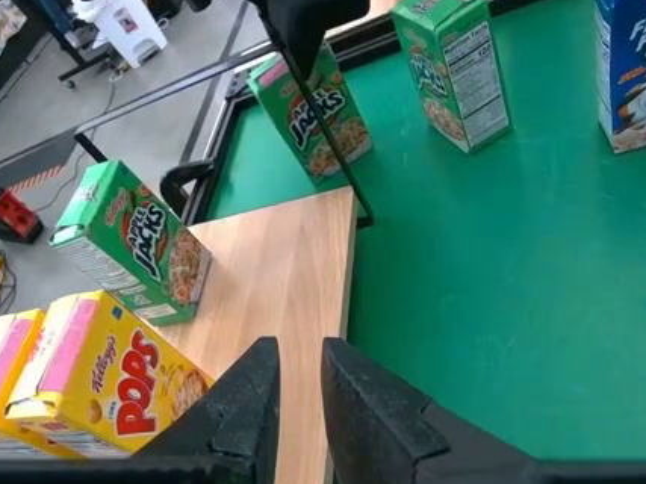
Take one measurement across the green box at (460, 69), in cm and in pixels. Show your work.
Actual size ≈ 6.4 cm
Endpoints: (415, 78), (497, 62)
Size in the image = √((497 - 415)² + (78 - 62)²) = 84 px
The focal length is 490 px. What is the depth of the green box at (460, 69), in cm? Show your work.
Depth = focal length × actual size / size in the image = 490 × 6.4 / 84 = 37.3 cm
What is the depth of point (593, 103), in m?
0.385
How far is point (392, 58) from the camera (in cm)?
56.4
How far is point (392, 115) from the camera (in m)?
0.503
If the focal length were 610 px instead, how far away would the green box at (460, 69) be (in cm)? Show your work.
Depth = focal length × actual size / size in the image = 610 × 6.4 / 84 = 46.5 cm
